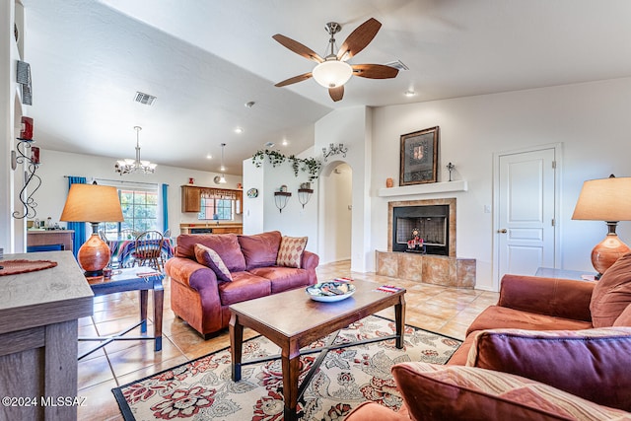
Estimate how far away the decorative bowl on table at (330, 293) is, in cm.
210.0
